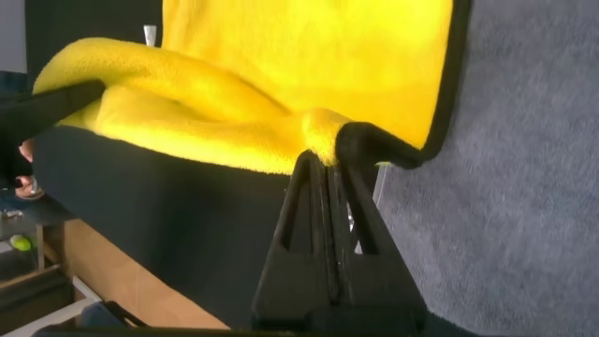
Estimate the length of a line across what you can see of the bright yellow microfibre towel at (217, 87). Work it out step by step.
Real size ≈ 28.6 cm
Edges: (35, 87), (438, 87)
Size in the image = 438 - 35 = 403 px
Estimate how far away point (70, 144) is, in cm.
46.1
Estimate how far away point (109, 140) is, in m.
0.41
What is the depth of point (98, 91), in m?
0.23
